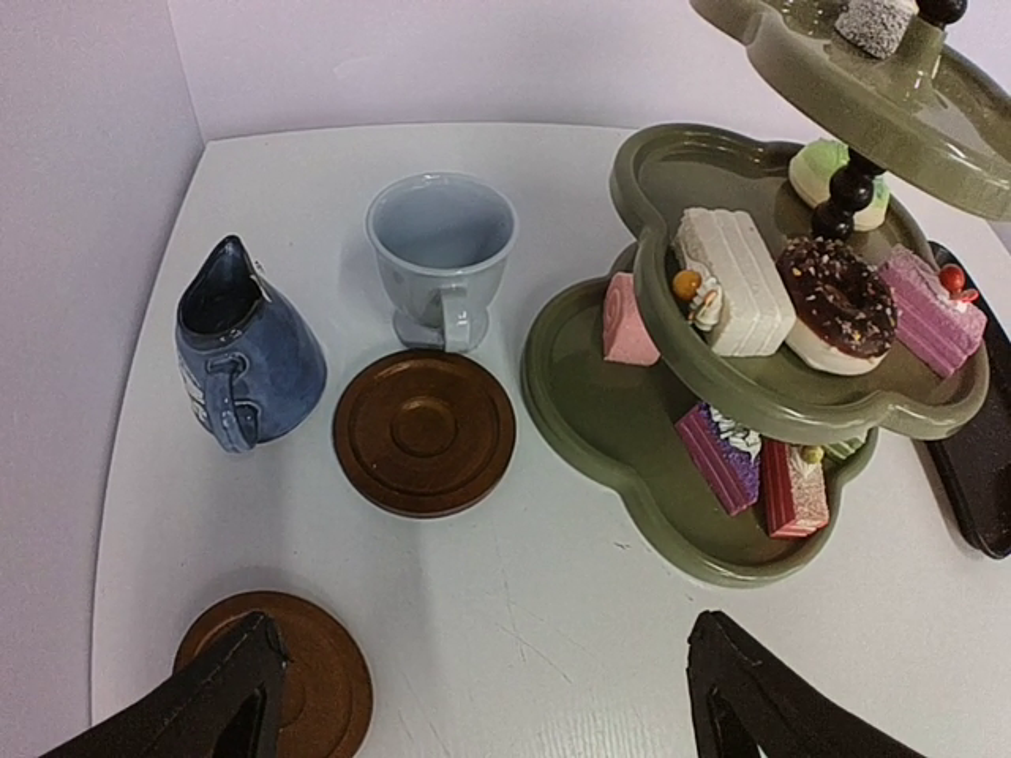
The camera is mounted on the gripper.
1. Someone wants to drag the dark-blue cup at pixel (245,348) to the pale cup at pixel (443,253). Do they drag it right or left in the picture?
Right
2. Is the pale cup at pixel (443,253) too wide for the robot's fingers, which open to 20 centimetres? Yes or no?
No
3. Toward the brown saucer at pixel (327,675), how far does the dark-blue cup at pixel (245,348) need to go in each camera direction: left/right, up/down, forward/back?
4.5 centimetres right / 16.8 centimetres down / 2.5 centimetres back
